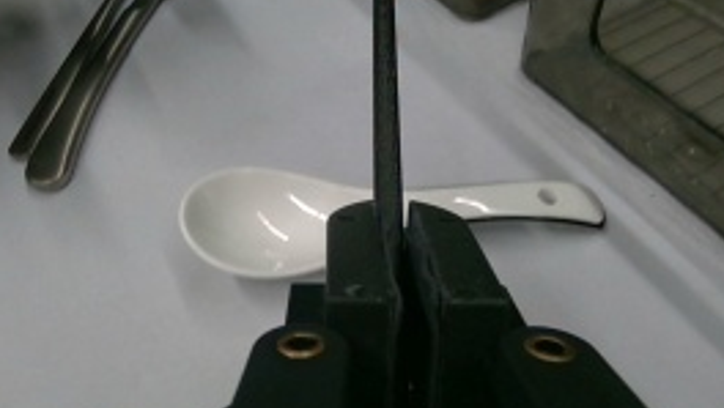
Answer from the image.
How much distance separates the camera from the spot at pixel x=228, y=379?
[A] 17cm
[B] 31cm
Answer: [A]
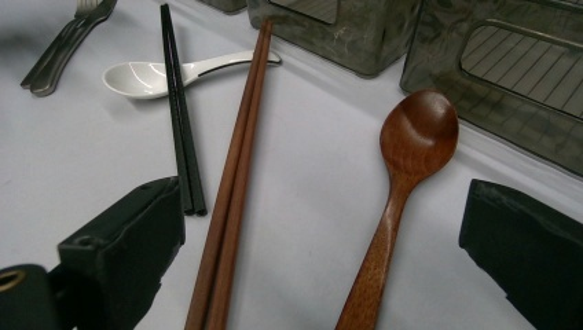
How much distance separates the camera from the spot at pixel x=55, y=257?
[A] 8cm
[B] 15cm
Answer: [B]
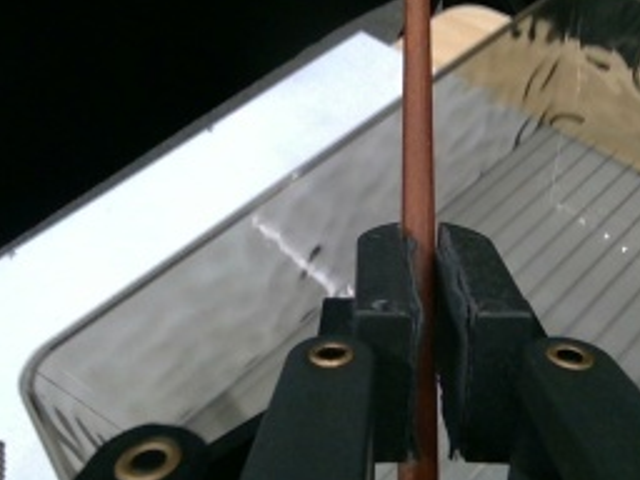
How much distance separates the camera from the spot at pixel x=381, y=146?
[A] 29cm
[B] 20cm
Answer: [B]
